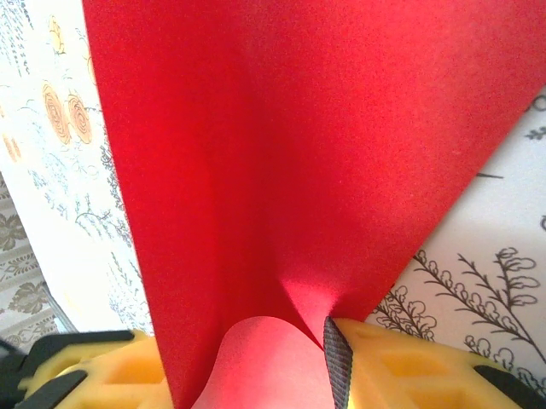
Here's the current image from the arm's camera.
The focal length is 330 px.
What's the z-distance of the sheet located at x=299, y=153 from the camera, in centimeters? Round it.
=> 8 cm
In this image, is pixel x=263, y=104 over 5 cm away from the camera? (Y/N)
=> Y
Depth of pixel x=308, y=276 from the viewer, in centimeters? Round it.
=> 9 cm
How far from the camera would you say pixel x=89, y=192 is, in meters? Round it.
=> 0.21 m
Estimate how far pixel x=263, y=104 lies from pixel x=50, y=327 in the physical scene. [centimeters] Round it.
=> 78 cm
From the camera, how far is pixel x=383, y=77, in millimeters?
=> 58 mm
